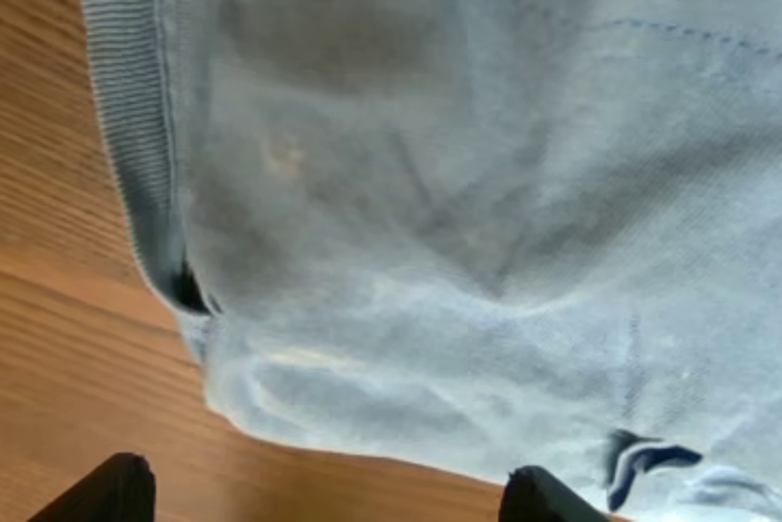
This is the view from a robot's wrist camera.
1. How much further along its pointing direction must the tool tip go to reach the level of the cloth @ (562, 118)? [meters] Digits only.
0.07
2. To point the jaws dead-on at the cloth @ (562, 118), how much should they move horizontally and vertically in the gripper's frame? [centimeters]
right 5, up 3
